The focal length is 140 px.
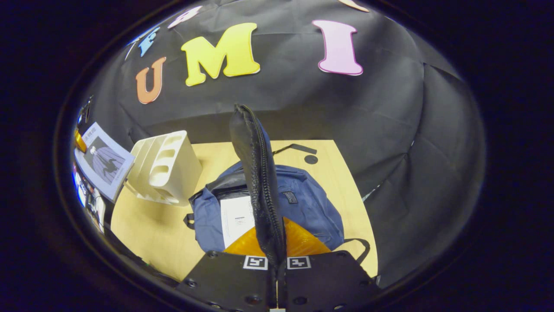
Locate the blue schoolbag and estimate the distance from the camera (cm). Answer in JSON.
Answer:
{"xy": [303, 203], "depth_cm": 35.9}

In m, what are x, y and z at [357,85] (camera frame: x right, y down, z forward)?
(0.321, -0.367, 0.391)

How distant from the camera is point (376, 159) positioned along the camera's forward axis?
608mm

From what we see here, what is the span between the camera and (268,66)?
0.408 m

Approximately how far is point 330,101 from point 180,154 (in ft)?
1.993

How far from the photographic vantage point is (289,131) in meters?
0.641

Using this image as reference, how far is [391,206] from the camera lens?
571mm

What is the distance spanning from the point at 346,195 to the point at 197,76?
2.755 feet

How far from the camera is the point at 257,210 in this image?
91 mm

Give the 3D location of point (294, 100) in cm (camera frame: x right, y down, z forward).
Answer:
(8.1, -31.1, 50.7)

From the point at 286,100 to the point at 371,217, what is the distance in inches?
35.52

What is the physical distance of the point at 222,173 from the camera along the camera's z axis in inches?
21.14

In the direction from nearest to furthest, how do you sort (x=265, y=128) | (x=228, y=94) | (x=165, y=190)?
(x=165, y=190)
(x=228, y=94)
(x=265, y=128)

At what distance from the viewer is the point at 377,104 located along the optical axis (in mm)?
420

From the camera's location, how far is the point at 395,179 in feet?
1.873

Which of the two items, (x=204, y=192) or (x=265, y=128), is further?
(x=265, y=128)

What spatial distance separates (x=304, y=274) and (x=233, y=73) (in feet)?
2.184

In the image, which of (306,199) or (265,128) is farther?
(265,128)
